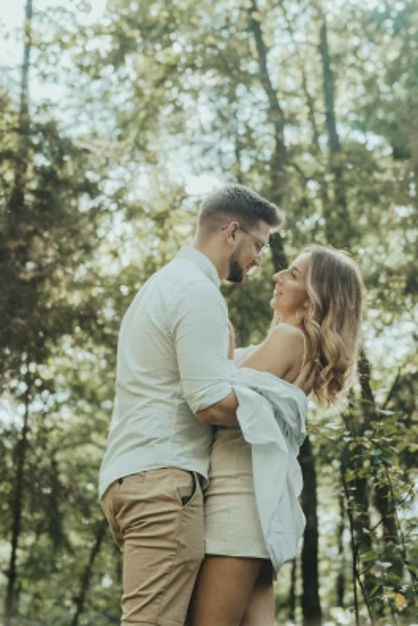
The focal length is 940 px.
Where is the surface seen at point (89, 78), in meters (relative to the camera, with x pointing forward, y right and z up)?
(11.07, -1.40, 2.74)

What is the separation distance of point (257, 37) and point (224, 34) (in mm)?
610

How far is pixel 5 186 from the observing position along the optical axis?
357 inches

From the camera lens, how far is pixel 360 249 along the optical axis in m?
10.6

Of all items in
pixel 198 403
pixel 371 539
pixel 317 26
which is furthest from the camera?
pixel 317 26

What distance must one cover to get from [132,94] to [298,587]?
11243mm

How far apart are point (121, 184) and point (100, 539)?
3906 mm

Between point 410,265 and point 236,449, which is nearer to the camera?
point 236,449

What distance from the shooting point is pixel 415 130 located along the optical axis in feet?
34.7

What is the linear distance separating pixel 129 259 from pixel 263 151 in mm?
2213

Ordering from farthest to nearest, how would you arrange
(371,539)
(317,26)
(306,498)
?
1. (317,26)
2. (306,498)
3. (371,539)

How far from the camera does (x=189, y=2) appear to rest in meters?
12.3

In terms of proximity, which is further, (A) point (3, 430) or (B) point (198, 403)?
(A) point (3, 430)

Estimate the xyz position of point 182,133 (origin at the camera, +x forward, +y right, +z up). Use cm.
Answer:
(1147, -32, 217)

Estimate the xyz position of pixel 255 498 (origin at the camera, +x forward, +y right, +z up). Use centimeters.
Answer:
(284, 14, -56)

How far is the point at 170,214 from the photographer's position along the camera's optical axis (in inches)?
425

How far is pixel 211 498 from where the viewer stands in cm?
287

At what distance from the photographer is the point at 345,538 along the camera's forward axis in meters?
18.3

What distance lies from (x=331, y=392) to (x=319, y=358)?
0.14m

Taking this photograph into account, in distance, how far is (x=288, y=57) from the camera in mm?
14289

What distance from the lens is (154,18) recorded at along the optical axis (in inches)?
463

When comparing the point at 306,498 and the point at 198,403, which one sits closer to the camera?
the point at 198,403

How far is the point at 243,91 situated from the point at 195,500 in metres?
9.78
